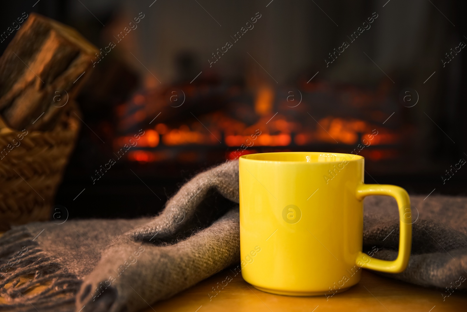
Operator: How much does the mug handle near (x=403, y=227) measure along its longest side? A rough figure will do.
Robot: 58 millimetres
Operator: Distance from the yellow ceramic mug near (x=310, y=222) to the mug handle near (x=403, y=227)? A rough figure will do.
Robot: 61 millimetres
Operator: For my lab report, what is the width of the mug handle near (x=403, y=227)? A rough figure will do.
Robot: 38 millimetres
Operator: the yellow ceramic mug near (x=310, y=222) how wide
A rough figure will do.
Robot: 97 millimetres
